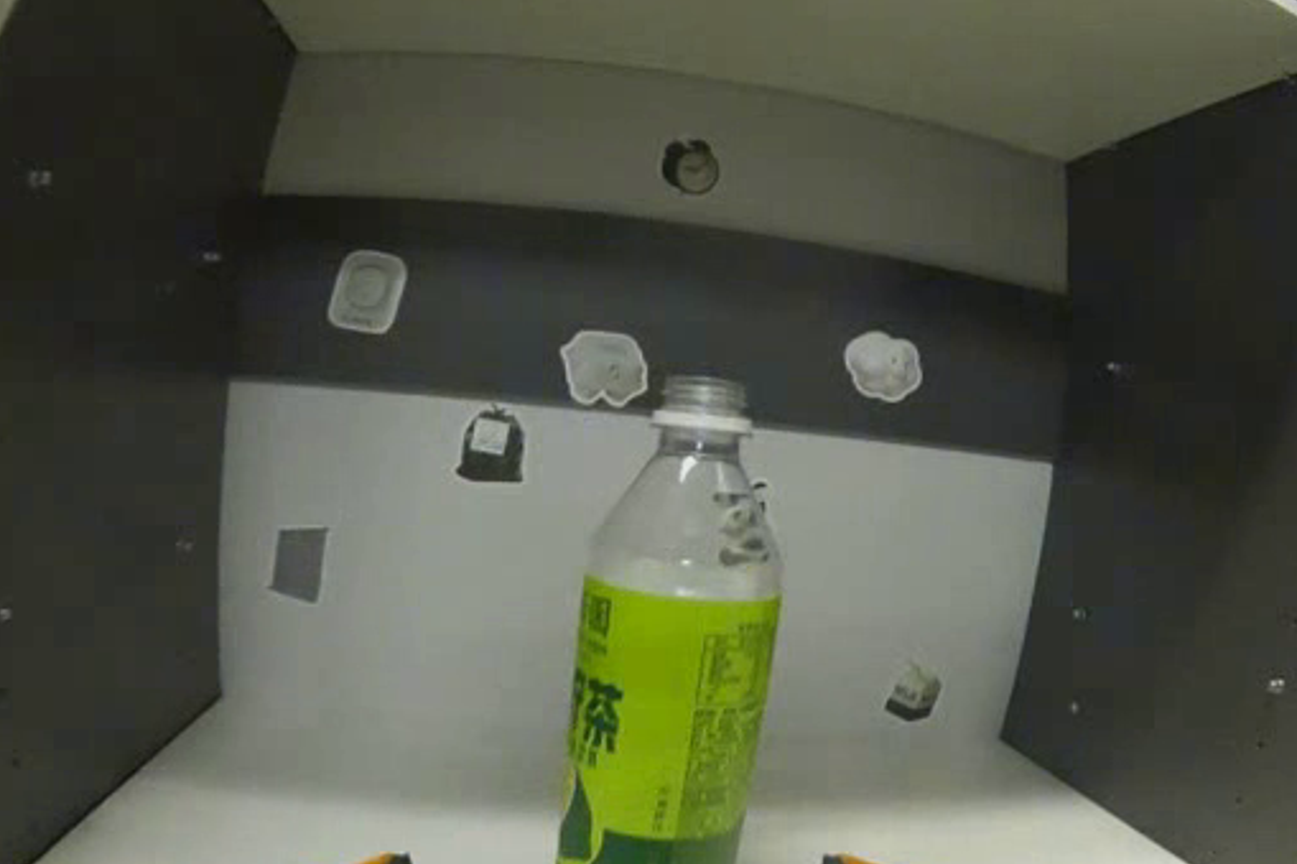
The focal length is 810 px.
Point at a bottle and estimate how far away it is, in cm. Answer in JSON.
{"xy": [686, 559], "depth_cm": 21.8}
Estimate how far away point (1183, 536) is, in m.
0.328
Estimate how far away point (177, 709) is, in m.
0.353
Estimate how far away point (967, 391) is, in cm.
43.1
